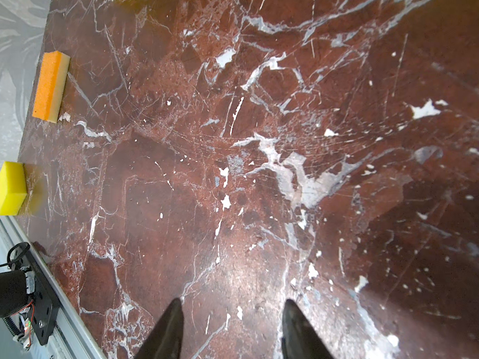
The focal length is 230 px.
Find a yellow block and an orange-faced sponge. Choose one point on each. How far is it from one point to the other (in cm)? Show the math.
Yellow block: at (11, 182), depth ≈ 46.9 cm
Orange-faced sponge: at (54, 67), depth ≈ 40.5 cm
Gap across the image ≈ 23.5 cm
Depth gap = 46.9 − 40.5 = 6.4 cm
Straight-line distance = √(gap across the image² + depth gap²) = √(23.5² + 6.4²) = 24.4 cm
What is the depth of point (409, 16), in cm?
13.7
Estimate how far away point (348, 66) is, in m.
0.15
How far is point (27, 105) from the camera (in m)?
0.58
